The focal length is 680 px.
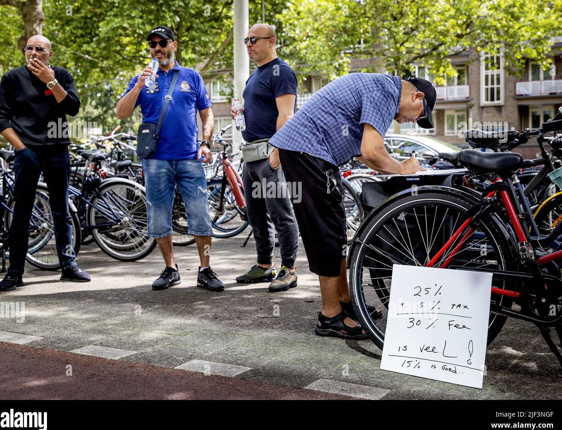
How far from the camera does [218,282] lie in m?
5.89

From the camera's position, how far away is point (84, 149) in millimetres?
8723

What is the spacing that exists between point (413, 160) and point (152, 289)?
2880 millimetres

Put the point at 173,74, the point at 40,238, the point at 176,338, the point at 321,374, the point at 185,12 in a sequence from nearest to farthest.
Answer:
the point at 321,374 → the point at 176,338 → the point at 173,74 → the point at 40,238 → the point at 185,12

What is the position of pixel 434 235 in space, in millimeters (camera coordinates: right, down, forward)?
(888, 121, 3949)

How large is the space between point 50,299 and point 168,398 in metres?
2.75

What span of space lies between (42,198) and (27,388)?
390cm

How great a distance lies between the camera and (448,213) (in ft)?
12.5

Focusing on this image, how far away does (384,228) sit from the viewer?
12.9 feet

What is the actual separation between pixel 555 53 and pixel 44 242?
41.3 meters

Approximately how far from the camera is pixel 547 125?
4328mm

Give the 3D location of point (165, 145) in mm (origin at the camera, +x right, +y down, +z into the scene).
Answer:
(-1000, -600, 5902)

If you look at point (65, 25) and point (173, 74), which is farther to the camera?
point (65, 25)

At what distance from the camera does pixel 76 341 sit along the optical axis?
4363 millimetres

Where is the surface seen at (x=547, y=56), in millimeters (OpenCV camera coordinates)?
(18061, -10725, 46314)

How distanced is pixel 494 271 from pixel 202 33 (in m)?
21.7

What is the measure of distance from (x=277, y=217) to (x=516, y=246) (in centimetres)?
269

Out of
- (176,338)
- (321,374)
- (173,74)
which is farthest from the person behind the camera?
(173,74)

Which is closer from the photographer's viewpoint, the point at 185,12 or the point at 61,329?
the point at 61,329

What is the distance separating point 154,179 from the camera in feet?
19.5

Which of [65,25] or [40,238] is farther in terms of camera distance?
[65,25]

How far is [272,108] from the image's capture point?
19.2ft

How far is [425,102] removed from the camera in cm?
403
